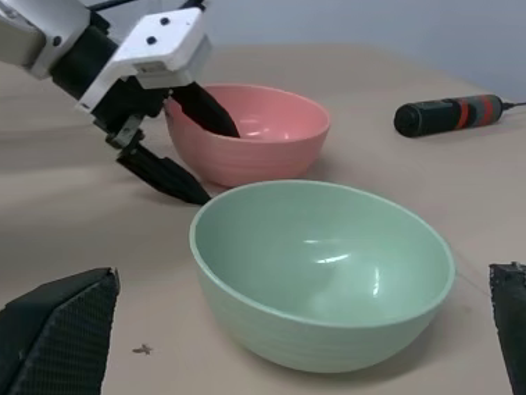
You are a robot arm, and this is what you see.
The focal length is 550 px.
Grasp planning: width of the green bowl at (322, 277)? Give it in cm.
Just about 11.9 cm.

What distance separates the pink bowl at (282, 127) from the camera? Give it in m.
0.483 m or so.

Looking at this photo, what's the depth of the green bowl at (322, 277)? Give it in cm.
32.4 cm, roughly.

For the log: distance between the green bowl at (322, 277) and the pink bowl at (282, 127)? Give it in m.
The distance is about 0.197 m.

